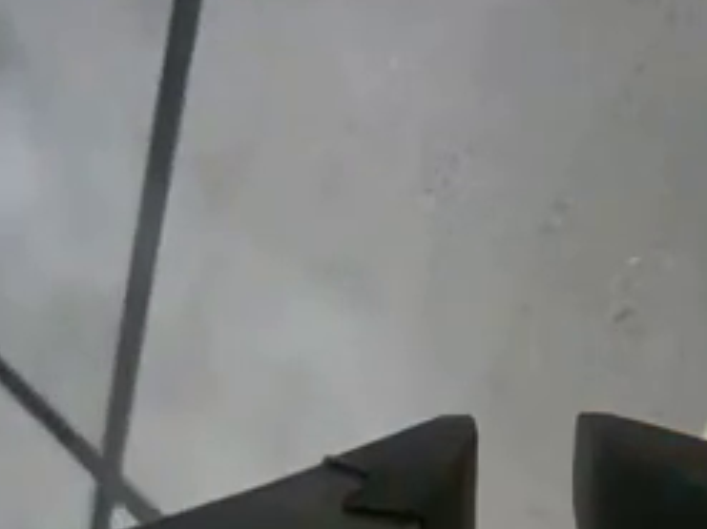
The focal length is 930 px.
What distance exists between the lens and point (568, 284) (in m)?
1.028

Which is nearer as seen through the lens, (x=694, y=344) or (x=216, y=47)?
(x=694, y=344)

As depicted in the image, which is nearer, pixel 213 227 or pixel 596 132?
pixel 596 132

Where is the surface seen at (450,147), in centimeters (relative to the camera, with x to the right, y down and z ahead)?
(12.1, -14.3, 113.5)

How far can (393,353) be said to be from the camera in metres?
1.219

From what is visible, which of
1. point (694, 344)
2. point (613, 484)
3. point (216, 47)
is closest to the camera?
point (613, 484)

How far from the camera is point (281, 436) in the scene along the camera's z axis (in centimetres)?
139.1

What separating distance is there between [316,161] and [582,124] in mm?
421

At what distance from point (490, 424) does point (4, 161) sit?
1208mm

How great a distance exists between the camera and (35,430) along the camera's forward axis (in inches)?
72.80

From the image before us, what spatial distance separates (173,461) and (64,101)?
2.201 feet

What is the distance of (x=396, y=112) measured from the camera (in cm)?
119.5

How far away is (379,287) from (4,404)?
1053 millimetres

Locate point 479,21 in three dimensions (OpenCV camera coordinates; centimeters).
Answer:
(15.0, -28.7, 109.7)

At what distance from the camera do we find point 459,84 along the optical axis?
1122mm

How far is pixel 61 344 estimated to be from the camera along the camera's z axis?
5.873ft

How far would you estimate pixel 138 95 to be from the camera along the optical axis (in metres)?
1.561

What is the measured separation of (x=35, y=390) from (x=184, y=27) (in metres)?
0.797

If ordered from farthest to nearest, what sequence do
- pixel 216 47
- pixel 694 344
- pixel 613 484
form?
pixel 216 47 → pixel 694 344 → pixel 613 484

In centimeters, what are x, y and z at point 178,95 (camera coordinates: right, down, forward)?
(-27.3, -26.7, 151.4)

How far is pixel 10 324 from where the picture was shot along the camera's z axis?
1.924 m

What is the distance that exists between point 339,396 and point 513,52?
529 mm

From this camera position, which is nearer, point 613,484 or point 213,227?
point 613,484
